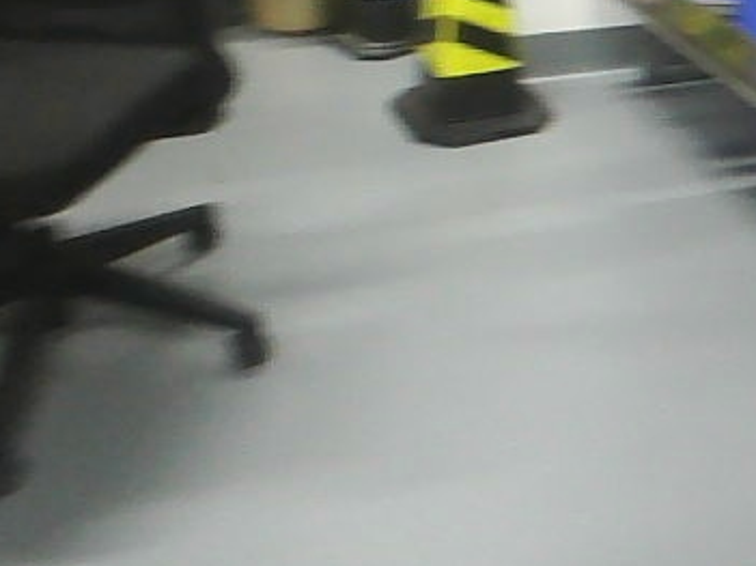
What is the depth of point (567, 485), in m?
1.35
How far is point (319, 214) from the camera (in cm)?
202.3
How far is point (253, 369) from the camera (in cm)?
159.2
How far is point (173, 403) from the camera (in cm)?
152.4
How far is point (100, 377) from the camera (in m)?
1.58
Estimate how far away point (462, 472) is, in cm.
139.5
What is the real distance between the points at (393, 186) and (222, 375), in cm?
62.8
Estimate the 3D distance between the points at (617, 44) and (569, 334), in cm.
115.2
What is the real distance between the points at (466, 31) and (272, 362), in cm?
94.7
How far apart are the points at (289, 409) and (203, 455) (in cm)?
13.1
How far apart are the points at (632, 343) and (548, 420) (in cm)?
22.2
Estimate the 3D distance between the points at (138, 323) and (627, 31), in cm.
141.7
